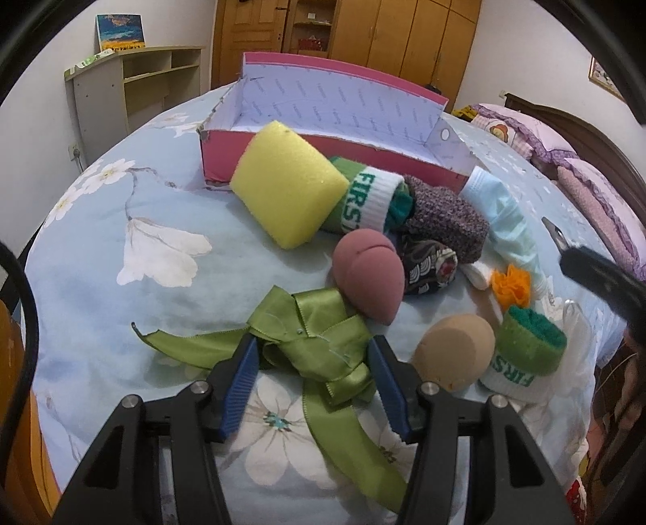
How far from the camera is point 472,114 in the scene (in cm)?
152.8

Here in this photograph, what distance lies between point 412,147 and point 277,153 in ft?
0.836

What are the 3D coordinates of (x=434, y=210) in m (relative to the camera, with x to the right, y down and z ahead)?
(0.078, -0.042, 0.141)

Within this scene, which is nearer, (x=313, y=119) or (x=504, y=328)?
(x=504, y=328)

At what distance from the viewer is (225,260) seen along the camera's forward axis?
0.141 m

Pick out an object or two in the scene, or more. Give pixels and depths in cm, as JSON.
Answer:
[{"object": "empty pink box", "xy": [390, 157], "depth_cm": 16.9}, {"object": "beige egg sponge", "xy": [454, 349], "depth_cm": 10.3}, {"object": "green ribbon bow", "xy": [319, 343], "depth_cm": 10.7}, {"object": "yellow sponge", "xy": [287, 186], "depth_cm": 13.3}, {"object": "pink egg sponge", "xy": [370, 275], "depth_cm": 12.0}, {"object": "light blue cloth", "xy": [505, 222], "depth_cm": 14.6}]

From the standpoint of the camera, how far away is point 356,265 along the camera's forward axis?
121 mm

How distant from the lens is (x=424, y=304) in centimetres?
14.8

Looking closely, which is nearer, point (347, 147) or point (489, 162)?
point (347, 147)

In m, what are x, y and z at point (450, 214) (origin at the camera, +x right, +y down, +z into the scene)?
(0.093, -0.041, 0.144)

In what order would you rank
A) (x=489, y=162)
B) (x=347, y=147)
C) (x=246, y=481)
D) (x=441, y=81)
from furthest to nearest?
(x=441, y=81) > (x=489, y=162) > (x=347, y=147) > (x=246, y=481)

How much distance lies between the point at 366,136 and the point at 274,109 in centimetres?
12.7

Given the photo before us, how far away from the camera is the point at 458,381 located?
98 millimetres

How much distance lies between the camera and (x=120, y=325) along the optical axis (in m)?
0.101

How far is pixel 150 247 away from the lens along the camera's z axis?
132 mm

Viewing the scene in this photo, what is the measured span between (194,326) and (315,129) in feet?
0.864

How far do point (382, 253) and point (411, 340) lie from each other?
0.054m

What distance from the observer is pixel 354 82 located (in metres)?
0.239
